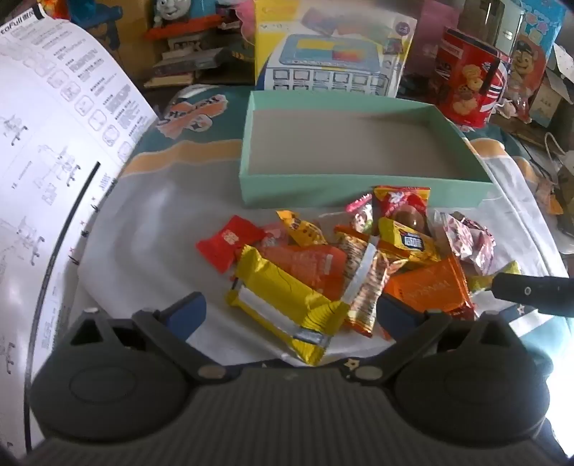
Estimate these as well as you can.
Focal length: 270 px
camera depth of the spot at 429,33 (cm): 53.7
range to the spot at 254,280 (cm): 24.4
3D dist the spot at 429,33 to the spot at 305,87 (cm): 46.4
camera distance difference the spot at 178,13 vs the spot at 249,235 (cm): 12.4
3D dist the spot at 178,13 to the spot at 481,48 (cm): 68.0
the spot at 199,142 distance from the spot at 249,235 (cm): 22.5
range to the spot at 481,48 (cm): 35.1
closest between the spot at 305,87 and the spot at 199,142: spot at 199,142
